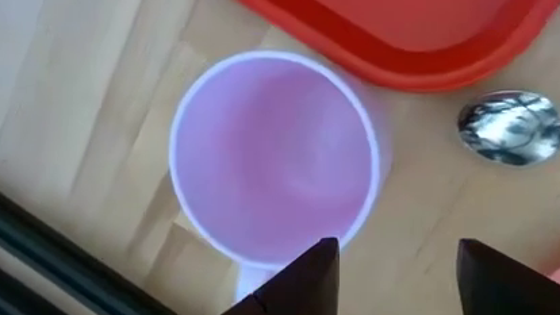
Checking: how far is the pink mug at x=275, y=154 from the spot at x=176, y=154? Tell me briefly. It's about 81 millimetres.
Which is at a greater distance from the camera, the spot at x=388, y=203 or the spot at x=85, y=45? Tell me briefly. The spot at x=85, y=45.
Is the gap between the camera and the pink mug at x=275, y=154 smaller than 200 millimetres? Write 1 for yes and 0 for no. 0
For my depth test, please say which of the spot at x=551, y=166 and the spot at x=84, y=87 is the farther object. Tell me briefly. The spot at x=84, y=87 is the more distant one.
